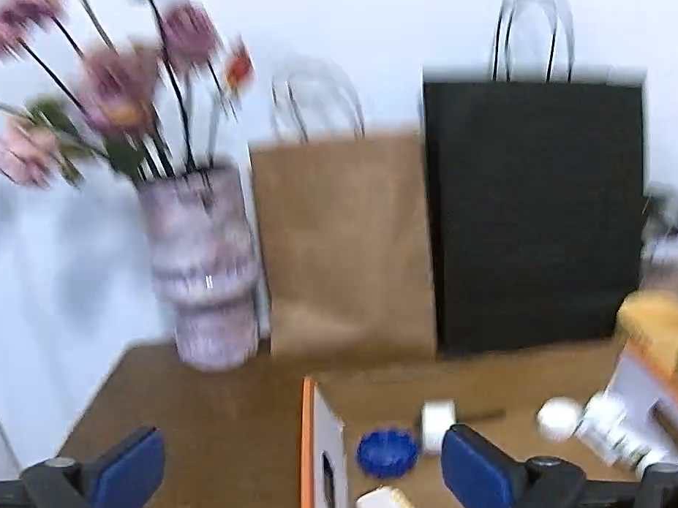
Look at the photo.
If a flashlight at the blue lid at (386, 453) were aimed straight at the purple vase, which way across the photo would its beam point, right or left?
left
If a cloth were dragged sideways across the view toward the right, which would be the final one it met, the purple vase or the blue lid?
the blue lid
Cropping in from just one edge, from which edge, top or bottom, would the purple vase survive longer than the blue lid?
bottom
